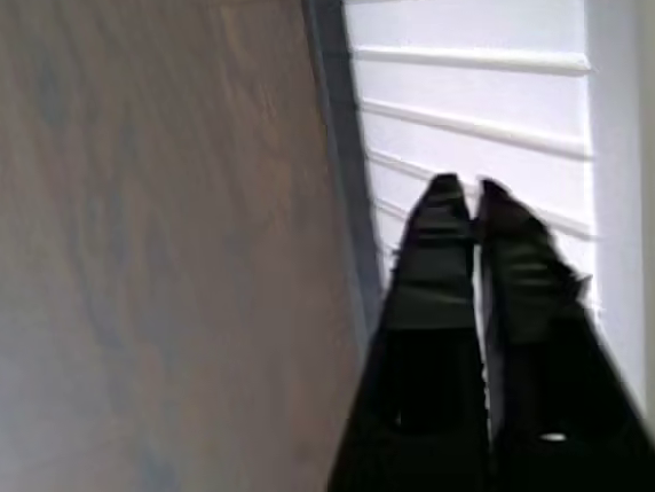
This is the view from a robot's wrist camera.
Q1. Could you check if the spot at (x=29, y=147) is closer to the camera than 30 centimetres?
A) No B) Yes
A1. A)

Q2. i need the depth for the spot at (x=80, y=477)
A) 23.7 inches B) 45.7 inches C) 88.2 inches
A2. A)

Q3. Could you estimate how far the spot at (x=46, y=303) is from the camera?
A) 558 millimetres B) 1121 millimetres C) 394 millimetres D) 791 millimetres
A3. A)

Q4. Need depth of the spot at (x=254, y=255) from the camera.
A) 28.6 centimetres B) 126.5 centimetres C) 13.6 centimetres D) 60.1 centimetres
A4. D)

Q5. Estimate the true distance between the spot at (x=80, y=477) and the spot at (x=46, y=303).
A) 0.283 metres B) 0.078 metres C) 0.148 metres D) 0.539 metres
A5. C)

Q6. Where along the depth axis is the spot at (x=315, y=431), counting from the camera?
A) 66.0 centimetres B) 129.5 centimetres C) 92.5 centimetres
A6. A)

